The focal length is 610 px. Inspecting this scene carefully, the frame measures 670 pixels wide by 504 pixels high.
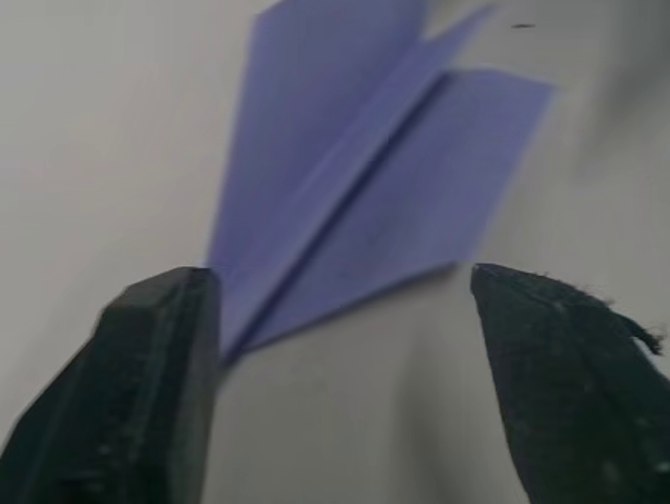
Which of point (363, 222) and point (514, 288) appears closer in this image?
point (514, 288)

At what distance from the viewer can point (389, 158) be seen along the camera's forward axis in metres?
0.15

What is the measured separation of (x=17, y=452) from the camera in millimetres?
58

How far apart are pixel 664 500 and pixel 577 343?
0.02 metres

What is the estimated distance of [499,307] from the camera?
3.55 inches

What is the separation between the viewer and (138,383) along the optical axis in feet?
0.20

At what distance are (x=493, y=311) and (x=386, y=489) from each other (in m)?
0.04

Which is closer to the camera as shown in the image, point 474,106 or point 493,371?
point 493,371

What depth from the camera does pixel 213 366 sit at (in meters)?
0.09

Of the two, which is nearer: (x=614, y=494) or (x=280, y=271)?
(x=614, y=494)

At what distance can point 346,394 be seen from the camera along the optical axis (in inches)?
5.01

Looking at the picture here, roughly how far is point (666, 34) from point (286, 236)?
0.15m

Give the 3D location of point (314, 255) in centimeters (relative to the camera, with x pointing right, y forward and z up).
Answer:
(-0.5, 13.8, -0.1)

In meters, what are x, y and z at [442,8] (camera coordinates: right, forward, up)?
(0.037, 0.210, 0.085)

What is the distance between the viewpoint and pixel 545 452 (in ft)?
0.25

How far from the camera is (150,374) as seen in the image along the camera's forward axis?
0.06 m

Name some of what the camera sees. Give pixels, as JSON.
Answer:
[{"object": "nose", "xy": [237, 319]}]

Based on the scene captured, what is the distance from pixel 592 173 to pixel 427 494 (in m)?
0.10
